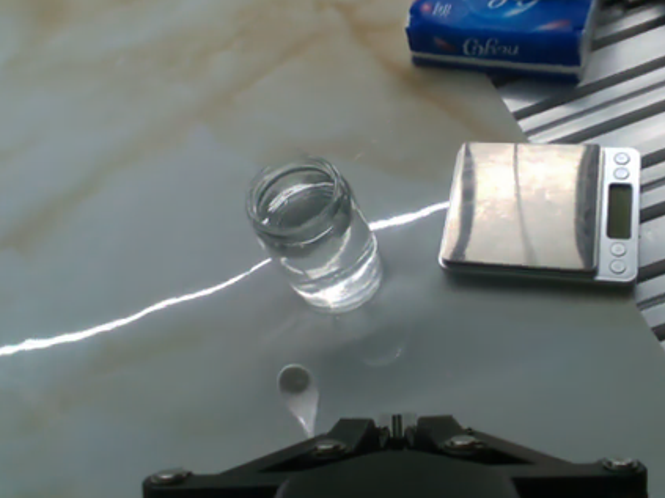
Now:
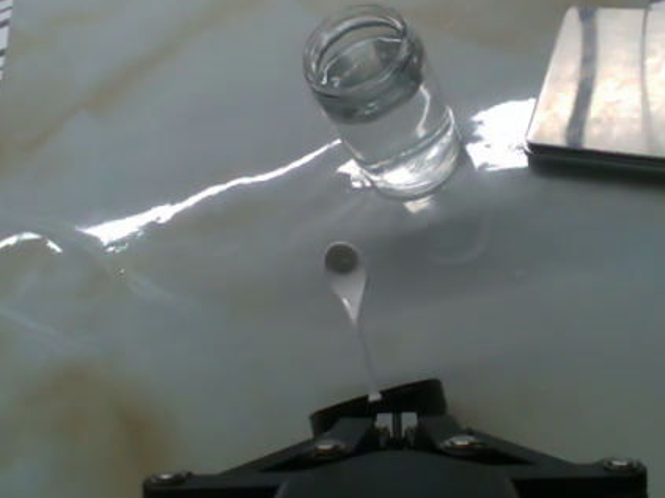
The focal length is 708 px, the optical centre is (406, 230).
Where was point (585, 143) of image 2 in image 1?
[490, 258]
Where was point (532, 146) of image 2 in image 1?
[445, 262]
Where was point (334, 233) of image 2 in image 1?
[275, 350]
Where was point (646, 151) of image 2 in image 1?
[540, 263]
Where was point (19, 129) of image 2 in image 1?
out of view
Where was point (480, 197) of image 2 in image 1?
[404, 308]
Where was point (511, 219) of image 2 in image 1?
[433, 327]
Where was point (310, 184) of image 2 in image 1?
[246, 300]
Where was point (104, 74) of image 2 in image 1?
[24, 209]
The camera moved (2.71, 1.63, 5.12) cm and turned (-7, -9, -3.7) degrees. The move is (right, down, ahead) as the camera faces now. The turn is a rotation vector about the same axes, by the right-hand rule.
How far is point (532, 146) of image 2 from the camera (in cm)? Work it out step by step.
Match in image 1: (445, 262)
Lens distortion: small
With the camera's turn undone = (445, 262) rotated by (7, 9, 3.7) degrees = (559, 181)
Parallax in y = 181 - 146 = 35 px
Pixels from centre = 181 - 230 = -49 px
Depth = (focal length * move down - pixels from centre * move ahead) / parallax = (708 * 1.63 - (-49) * 5.12) / 35 = (1154.04 - (-250.88)) / 35 = 1404.92 / 35 = 40.1 cm
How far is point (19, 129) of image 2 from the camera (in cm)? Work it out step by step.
Match in image 1: out of view, so can't triangulate
Depth by eye ~ 58.2 cm
